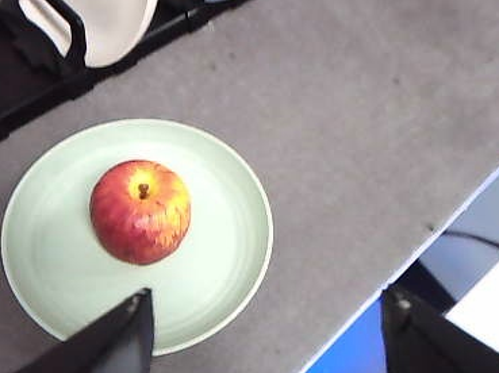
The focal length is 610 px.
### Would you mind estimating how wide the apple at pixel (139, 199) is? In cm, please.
7.0

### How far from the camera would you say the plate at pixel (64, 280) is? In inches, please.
18.1

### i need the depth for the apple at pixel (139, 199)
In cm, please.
43.4

